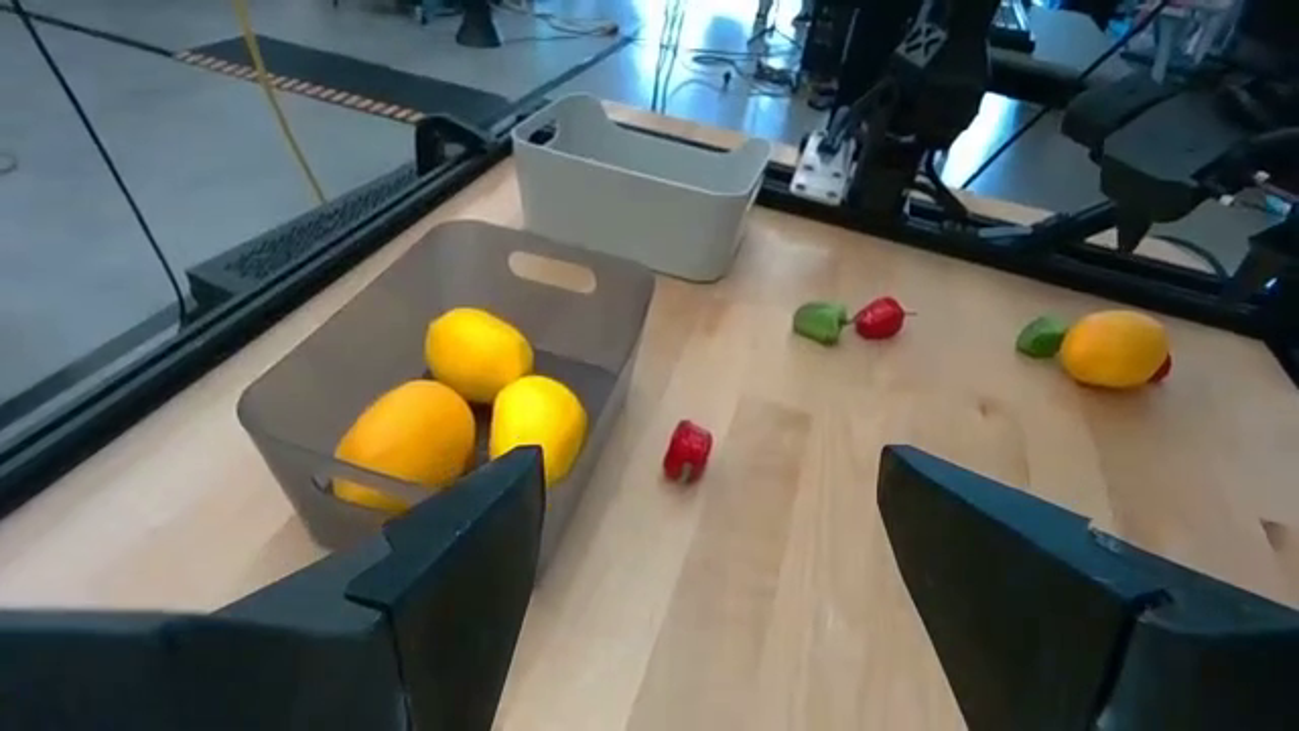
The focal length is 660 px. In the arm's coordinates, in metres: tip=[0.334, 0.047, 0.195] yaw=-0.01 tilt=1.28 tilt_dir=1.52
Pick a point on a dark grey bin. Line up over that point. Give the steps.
Dark grey bin: pixel (461, 271)
Spot straight below the gripper: below the image
Offset right in the image ≈ -0.117 m
Offset up in the image ≈ 0.290 m
Image right, in the arm's axes = (cos(yaw), sin(yaw)) = (cos(-0.01), sin(-0.01)) = (1.000, -0.010)
Image up, in the arm's axes = (-sin(yaw), cos(yaw)) = (0.010, 1.000)
Move = offset right * image right + offset up * image up = -0.117 * (1.000, -0.010) + 0.290 * (0.010, 1.000) = (-0.114, 0.291) m
New position = tip + move = (0.334, 0.047) + (-0.114, 0.291) = (0.220, 0.338) m
Length of the move = sqrt((-0.114)^2 + 0.291^2) = 0.313 m
Lined up before moving (within 0.02 m)? 0.313 >= 0.02, so no
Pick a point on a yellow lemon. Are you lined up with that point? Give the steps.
Yellow lemon: pixel (408, 439)
Spot straight below the gripper: below the image
Offset right in the image ≈ -0.107 m
Offset up in the image ≈ 0.148 m
Image right, in the arm's axes = (cos(yaw), sin(yaw)) = (cos(-0.01), sin(-0.01)) = (1.000, -0.010)
Image up, in the arm's axes = (-sin(yaw), cos(yaw)) = (0.010, 1.000)
Move = offset right * image right + offset up * image up = -0.107 * (1.000, -0.010) + 0.148 * (0.010, 1.000) = (-0.106, 0.149) m
New position = tip + move = (0.334, 0.047) + (-0.106, 0.149) = (0.228, 0.196) m
Length of the move = sqrt((-0.106)^2 + 0.149^2) = 0.183 m
Lined up (within 0.02 m)? 0.183 >= 0.02, so no
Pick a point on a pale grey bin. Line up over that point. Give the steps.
Pale grey bin: pixel (642, 195)
Spot straight below the gripper: below the image
Offset right in the image ≈ -0.008 m
Offset up in the image ≈ 0.395 m
Image right, in the arm's axes = (cos(yaw), sin(yaw)) = (cos(-0.01), sin(-0.01)) = (1.000, -0.010)
Image up, in the arm's axes = (-sin(yaw), cos(yaw)) = (0.010, 1.000)
Move = offset right * image right + offset up * image up = -0.008 * (1.000, -0.010) + 0.395 * (0.010, 1.000) = (-0.004, 0.395) m
New position = tip + move = (0.334, 0.047) + (-0.004, 0.395) = (0.330, 0.442) m
Length of the move = sqrt((-0.004)^2 + 0.395^2) = 0.395 m
Lined up before moving (within 0.02 m)? 0.395 >= 0.02, so no
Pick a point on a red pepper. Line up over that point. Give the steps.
Red pepper: pixel (693, 439)
Spot straight below the gripper: below the image
Offset right in the image ≈ 0.030 m
Offset up in the image ≈ 0.192 m
Image right, in the arm's axes = (cos(yaw), sin(yaw)) = (cos(-0.01), sin(-0.01)) = (1.000, -0.010)
Image up, in the arm's axes = (-sin(yaw), cos(yaw)) = (0.010, 1.000)
Move = offset right * image right + offset up * image up = 0.030 * (1.000, -0.010) + 0.192 * (0.010, 1.000) = (0.032, 0.192) m
New position = tip + move = (0.334, 0.047) + (0.032, 0.192) = (0.366, 0.239) m
Length of the move = sqrt(0.032^2 + 0.192^2) = 0.195 m
Lined up before moving (within 0.02 m)? 0.195 >= 0.02, so no
